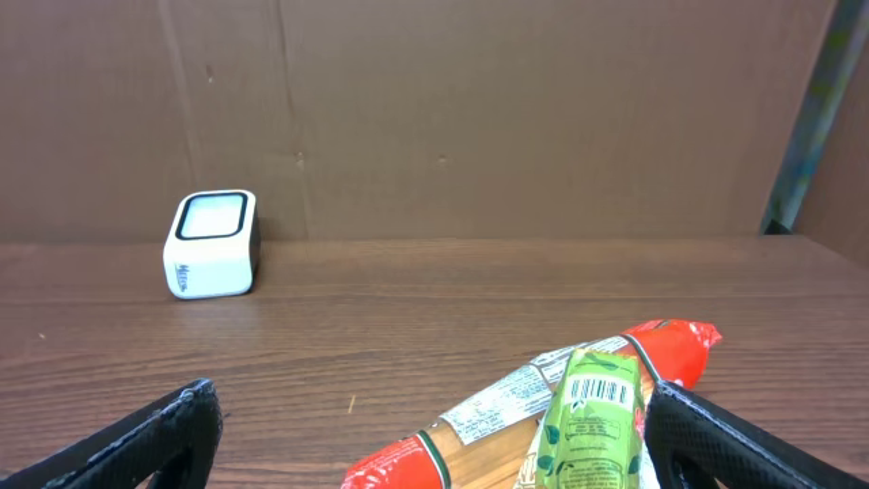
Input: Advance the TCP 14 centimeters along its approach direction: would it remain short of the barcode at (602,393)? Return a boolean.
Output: false
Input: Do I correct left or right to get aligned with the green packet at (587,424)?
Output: right
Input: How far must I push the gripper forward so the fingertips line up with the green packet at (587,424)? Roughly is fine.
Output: roughly 4 inches
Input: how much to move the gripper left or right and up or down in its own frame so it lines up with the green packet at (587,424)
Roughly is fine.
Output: right by 3 inches; down by 4 inches
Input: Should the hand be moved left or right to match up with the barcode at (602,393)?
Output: right
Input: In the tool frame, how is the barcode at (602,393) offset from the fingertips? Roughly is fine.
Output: right by 4 inches; down by 4 inches; forward by 4 inches
